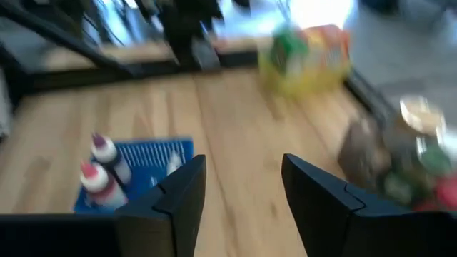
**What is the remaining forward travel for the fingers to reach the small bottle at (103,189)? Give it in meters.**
0.15

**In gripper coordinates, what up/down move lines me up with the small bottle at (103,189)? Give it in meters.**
down: 0.12

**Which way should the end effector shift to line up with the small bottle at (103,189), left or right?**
left

